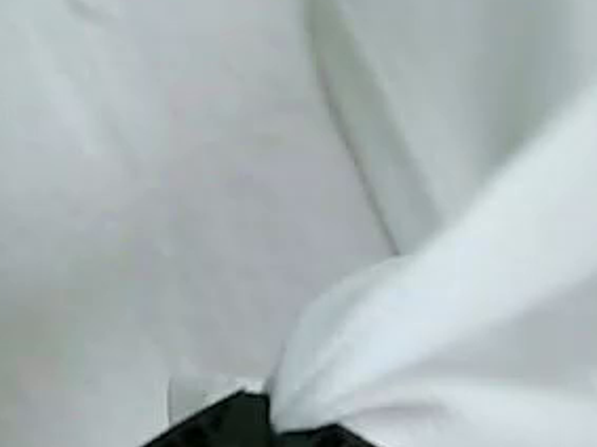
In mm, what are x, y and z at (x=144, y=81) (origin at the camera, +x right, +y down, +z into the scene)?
(-42, -39, 264)

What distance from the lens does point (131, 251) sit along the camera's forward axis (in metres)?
0.265

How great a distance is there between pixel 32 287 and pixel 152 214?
43mm

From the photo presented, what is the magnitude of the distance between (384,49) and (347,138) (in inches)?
0.95

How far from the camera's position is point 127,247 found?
26.6 cm

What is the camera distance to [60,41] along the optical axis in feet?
0.887

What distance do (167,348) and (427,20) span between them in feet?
0.365

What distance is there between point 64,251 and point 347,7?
10.4 centimetres

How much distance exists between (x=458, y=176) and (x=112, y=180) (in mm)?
96

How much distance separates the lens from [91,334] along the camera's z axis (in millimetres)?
269

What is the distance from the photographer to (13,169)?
0.903 feet

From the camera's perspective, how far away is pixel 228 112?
10.12 inches

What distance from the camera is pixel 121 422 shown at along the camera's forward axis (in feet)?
0.873

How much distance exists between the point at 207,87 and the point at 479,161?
0.075 metres

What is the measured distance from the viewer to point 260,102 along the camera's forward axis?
25.4 centimetres

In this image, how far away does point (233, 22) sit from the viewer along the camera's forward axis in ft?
0.841

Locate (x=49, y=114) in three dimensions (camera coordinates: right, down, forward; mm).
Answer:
(-70, -30, 272)

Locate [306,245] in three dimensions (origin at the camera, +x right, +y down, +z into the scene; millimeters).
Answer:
(2, 6, 251)
